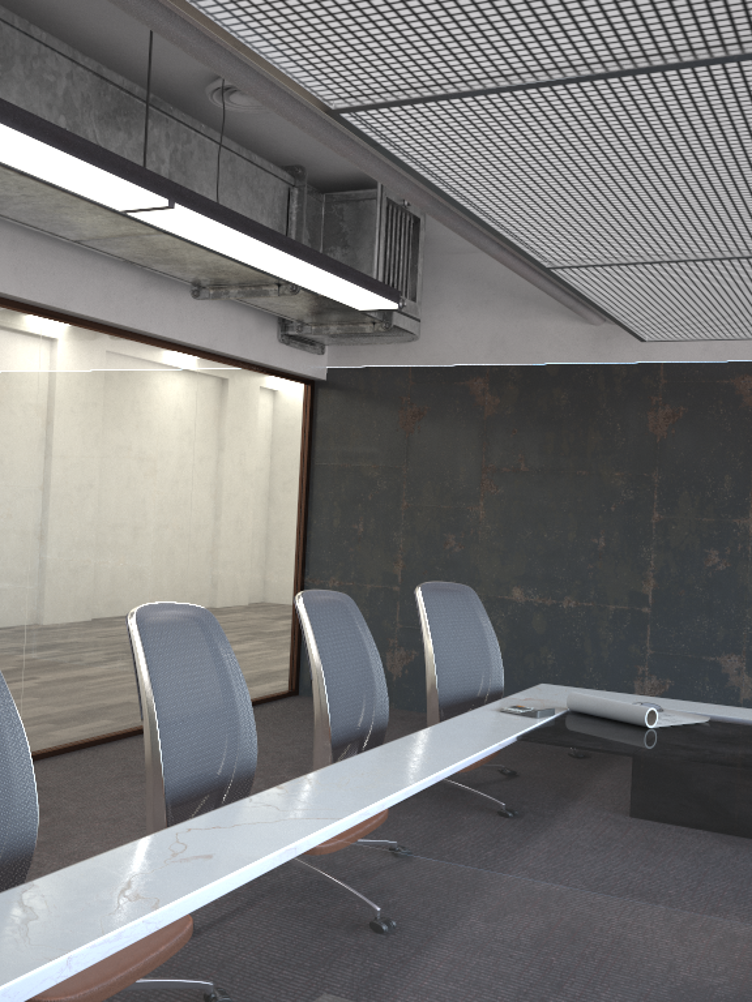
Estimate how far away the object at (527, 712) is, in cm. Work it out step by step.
Endpoints: (500, 708), (555, 714)
Actual size ≈ 19.7 cm
Size in the image = √((555 − 500)² + (714 − 708)²) = 55 px
Focal length ≈ 1160 px
Depth = focal length × actual size / size in the image = 1160 × 19.7 / 55 = 415.5 cm
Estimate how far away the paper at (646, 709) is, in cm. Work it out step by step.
Endpoints: (569, 693), (706, 723)
Actual size ≈ 51.6 cm
Size in the image = √((706 − 569)² + (723 − 693)²) = 140 px
Depth = focal length × actual size / size in the image = 1160 × 51.6 / 140 = 427.5 cm
